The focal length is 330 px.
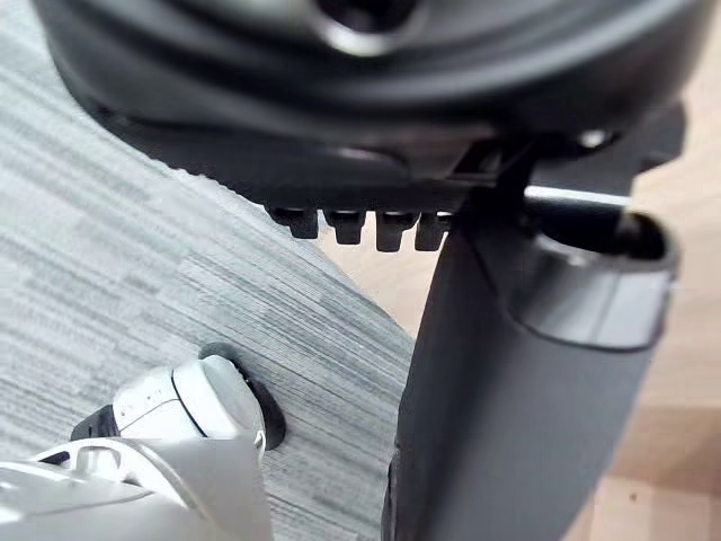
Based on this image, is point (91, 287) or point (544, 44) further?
point (91, 287)

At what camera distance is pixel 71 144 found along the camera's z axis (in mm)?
516

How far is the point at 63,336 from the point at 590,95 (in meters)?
0.628

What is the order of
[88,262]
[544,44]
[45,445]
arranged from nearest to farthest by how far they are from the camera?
[544,44], [45,445], [88,262]

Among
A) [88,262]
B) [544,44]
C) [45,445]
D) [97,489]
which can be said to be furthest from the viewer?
[88,262]

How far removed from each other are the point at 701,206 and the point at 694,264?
0.052 meters

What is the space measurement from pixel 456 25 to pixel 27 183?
694 mm

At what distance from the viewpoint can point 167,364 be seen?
1.652ft

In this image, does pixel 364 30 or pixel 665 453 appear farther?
pixel 665 453

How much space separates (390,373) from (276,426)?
0.735 feet

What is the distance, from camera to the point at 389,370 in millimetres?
649

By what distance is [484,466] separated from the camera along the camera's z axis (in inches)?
1.89

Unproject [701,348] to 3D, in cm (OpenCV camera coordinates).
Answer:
(29.4, 5.5, 30.0)

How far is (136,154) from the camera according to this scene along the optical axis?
1.810 feet

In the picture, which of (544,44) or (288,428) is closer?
(544,44)

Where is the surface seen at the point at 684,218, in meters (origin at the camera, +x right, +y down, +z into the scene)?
(0.218, -0.050, 0.236)

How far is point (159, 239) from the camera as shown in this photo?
53.7 centimetres

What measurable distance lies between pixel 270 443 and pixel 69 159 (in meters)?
0.540

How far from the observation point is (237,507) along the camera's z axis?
0.769 ft

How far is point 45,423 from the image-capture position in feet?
1.420

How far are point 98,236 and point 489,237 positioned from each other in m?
0.633

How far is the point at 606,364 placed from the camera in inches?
1.54

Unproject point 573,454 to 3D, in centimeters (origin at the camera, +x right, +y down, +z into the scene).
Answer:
(2.5, 2.1, 4.3)
